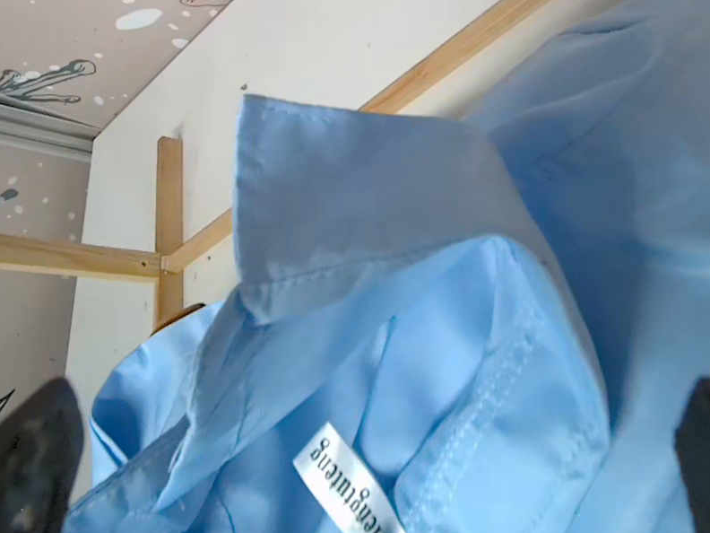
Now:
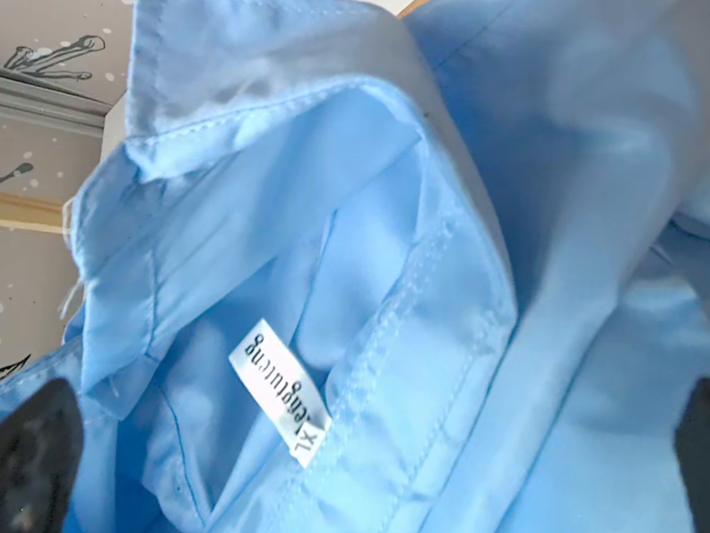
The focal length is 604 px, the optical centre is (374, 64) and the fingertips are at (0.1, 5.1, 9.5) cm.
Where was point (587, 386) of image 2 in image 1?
[675, 513]
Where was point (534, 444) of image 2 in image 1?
out of view
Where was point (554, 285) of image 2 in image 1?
[644, 411]
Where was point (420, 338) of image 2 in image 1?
[503, 455]
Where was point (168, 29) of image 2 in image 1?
[267, 158]
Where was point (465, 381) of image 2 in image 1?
[551, 503]
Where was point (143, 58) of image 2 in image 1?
[245, 190]
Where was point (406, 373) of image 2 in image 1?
[486, 489]
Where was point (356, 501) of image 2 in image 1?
out of view
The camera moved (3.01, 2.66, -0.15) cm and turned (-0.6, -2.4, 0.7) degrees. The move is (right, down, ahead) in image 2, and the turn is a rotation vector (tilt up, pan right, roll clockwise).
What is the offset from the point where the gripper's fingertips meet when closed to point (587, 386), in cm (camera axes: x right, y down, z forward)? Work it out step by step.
Match in image 1: (675, 513)
Lens distortion: small
Without the rotation = (675, 513) rotated by (0.6, 2.4, -0.7) degrees = (710, 509)
Disparity in x = 710 - 587 = 123 px
Pixels from centre = 710 - 374 = 336 px
Depth = (focal length · move right - pixels from centre · move ahead) / disparity = (604 · 3.01 - 336 · (-0.15)) / 123 = (1818.04 - (-50.4)) / 123 = 1868.44 / 123 = 15.2 cm
Right of the camera ≈ 5.4 cm
Down from the camera ≈ 7.6 cm
Offset = (right, down, depth) - fingertips = (5.4, 7.6, 15.2) - (0.1, 5.1, 9.5) = (5.3, 2.5, 5.7) cm
Would the fingertips close on that exact spot? no
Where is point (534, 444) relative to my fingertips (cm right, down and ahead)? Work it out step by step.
Match in image 1: out of view, so can't triangulate
Estimated depth ≈ 14.8 cm
Right of the camera ≈ 3.9 cm
Down from the camera ≈ 8.7 cm
Offset = (right, down, depth) - fingertips = (3.9, 8.7, 14.8) - (0.1, 5.1, 9.5) = (3.8, 3.6, 5.3) cm
Would the fingertips close on that exact spot? no
